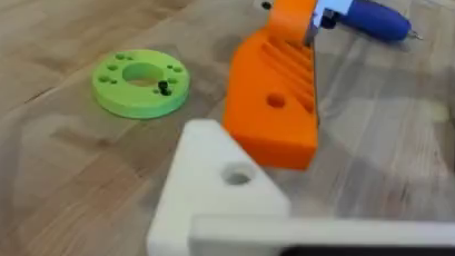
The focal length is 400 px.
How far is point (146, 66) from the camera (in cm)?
41.9
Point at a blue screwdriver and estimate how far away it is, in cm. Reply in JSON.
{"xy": [372, 18], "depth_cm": 59.6}
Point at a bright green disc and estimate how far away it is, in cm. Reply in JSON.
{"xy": [131, 94], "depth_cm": 37.8}
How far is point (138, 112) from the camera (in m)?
0.374
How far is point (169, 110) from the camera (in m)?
0.390
